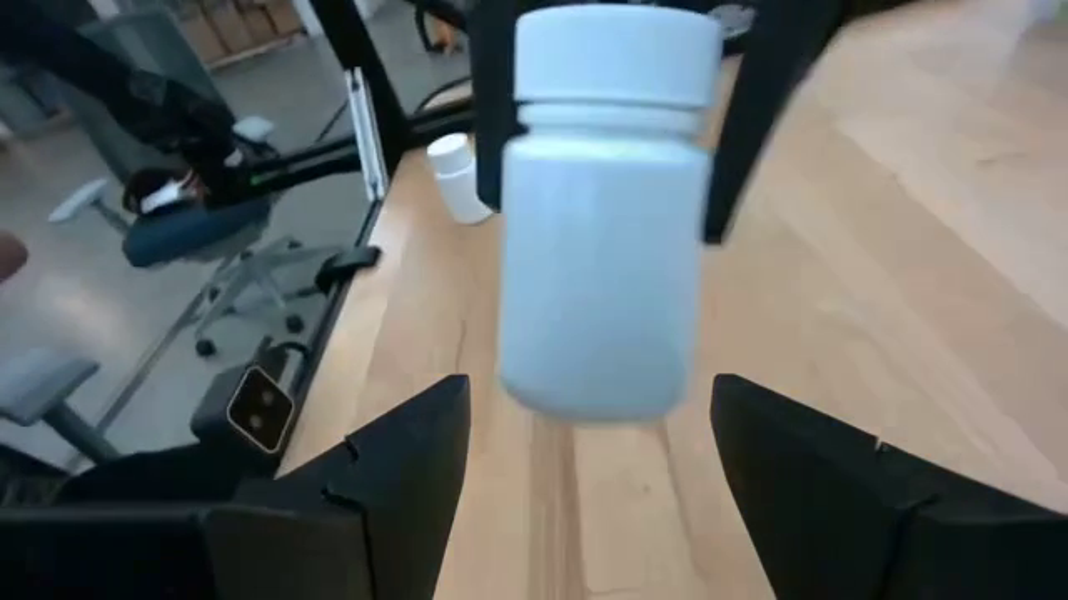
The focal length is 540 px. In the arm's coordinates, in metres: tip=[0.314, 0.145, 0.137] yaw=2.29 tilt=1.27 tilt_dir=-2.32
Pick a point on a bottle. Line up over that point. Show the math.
Bottle: at (618, 64)
Where the gripper would land: (589, 393)
Error right in the picture ≈ 0.020 m
Error up in the picture ≈ 0.014 m
Picture right, in the arm's axes = (cos(yaw), sin(yaw)) = (cos(2.29), sin(2.29)) = (-0.659, 0.752)
Picture up, in the arm's axes = (-sin(yaw), cos(yaw)) = (-0.752, -0.659)
Move = error right × picture right + error up × picture up = 0.020 × (-0.659, 0.752) + 0.014 × (-0.752, -0.659) = (-0.024, 0.006) m
Goal = tip + move = (0.314, 0.145) + (-0.024, 0.006) = (0.290, 0.151) m
Length of the move = √((-0.024)² + 0.006²) = 0.025 m
Lined up already (within 0.02 m)? 0.025 ≥ 0.02, so no
